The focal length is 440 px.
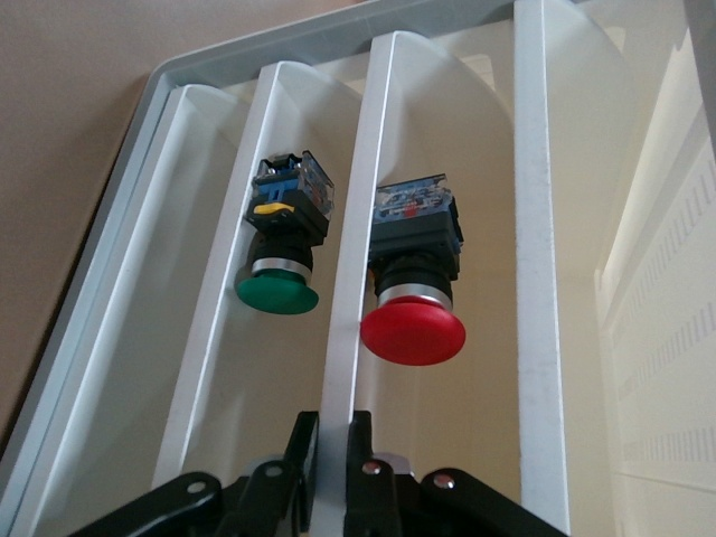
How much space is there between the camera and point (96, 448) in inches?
7.91

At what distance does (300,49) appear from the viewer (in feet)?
0.734

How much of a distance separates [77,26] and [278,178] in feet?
0.451

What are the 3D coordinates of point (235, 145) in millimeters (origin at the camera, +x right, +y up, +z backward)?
(-81, 82, -277)

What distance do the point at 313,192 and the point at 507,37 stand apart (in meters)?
0.117

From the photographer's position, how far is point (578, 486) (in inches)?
15.11

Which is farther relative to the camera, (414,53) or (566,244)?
(566,244)

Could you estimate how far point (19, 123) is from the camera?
0.198 metres

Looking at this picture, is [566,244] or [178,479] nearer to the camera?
[178,479]

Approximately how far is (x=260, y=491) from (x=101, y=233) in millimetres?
174

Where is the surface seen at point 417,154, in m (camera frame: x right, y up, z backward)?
(0.034, 0.071, -0.259)

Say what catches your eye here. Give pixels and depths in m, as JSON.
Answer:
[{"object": "red button", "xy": [412, 284], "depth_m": 0.160}, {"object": "drawer", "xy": [341, 336], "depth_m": 0.158}]

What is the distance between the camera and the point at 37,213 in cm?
20.5

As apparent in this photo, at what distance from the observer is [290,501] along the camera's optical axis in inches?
4.12

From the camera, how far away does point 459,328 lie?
150 millimetres

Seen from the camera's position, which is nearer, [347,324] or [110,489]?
[347,324]

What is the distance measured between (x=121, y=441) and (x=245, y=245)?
0.115 metres

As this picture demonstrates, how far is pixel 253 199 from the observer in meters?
0.204
